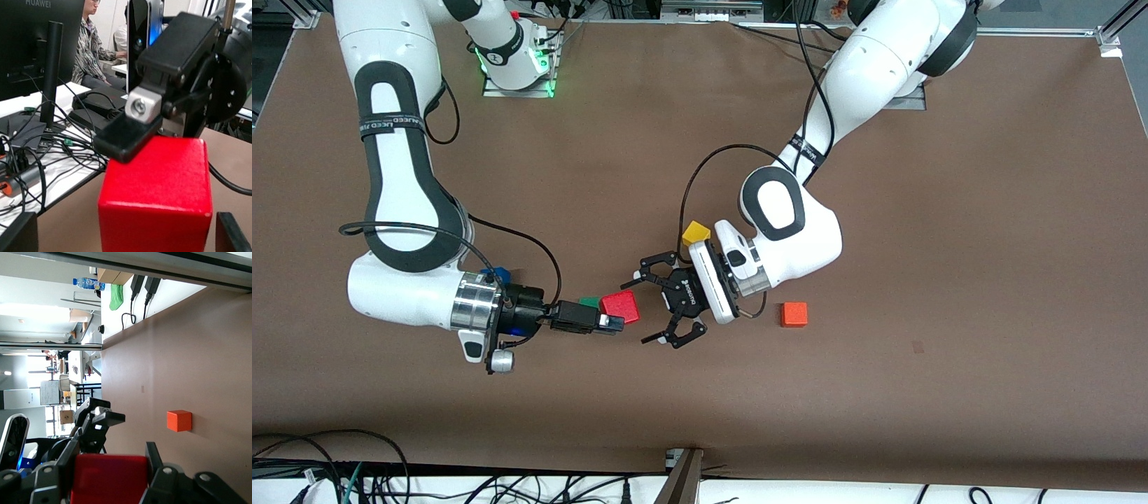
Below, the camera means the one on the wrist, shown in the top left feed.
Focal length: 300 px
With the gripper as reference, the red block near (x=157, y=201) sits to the right.
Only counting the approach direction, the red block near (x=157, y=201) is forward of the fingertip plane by 7 mm.
